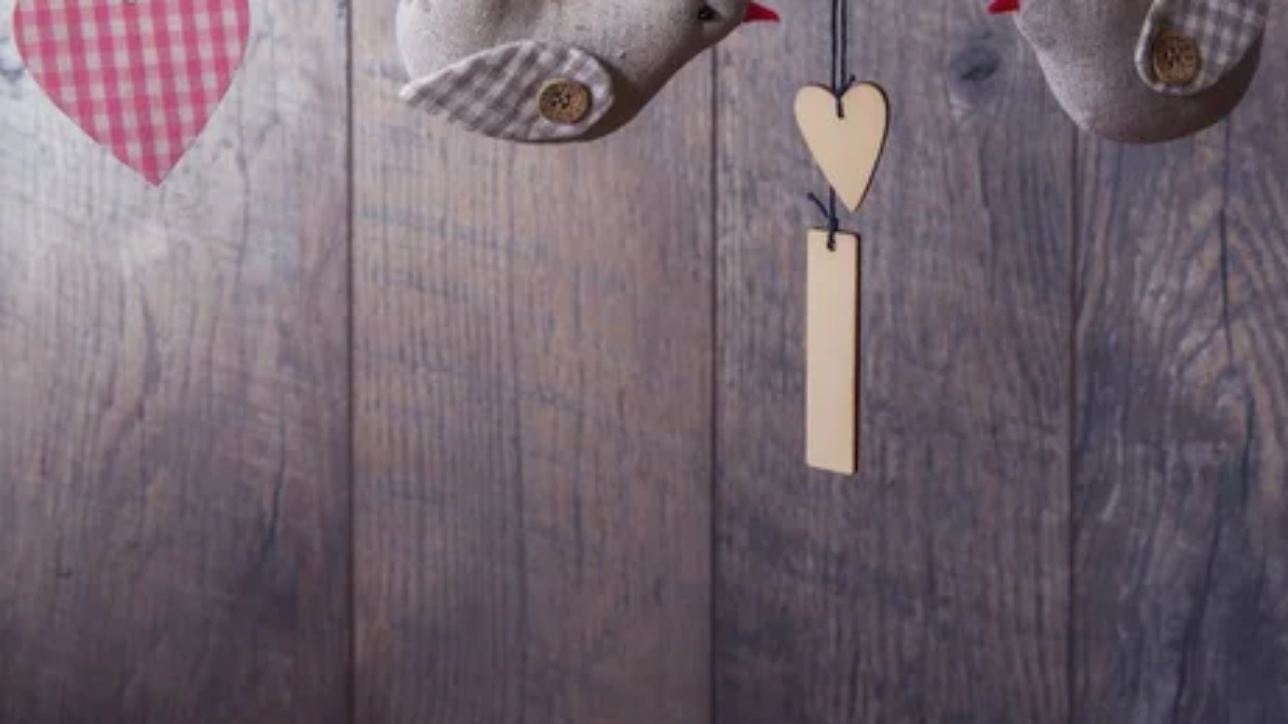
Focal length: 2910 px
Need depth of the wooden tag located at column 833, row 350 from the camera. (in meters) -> In camera coordinates, the wooden tag located at column 833, row 350 has a depth of 0.920 meters.
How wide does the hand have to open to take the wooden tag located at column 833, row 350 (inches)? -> The wooden tag located at column 833, row 350 is approximately 0.7 inches in width.
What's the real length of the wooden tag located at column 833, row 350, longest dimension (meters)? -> Tip to tip, the wooden tag located at column 833, row 350 measures about 0.075 meters.
